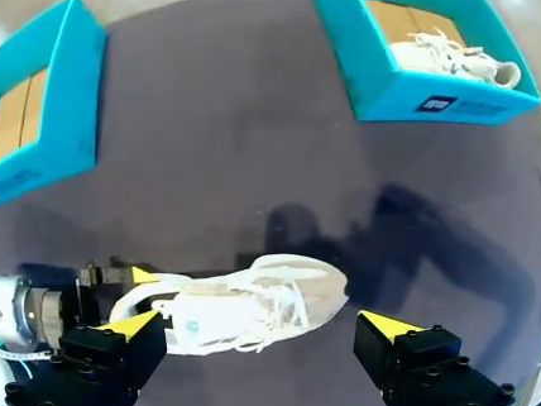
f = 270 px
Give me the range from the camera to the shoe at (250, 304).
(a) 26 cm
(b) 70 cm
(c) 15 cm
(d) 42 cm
a
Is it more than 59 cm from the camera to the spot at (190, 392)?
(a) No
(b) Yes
a
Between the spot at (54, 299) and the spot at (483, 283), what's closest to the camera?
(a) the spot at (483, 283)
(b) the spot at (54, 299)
b
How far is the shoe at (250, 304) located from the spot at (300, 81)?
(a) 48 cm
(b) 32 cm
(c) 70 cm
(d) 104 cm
b
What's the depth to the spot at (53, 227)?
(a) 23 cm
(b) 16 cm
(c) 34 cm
c
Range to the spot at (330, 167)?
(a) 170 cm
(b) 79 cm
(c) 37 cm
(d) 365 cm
c
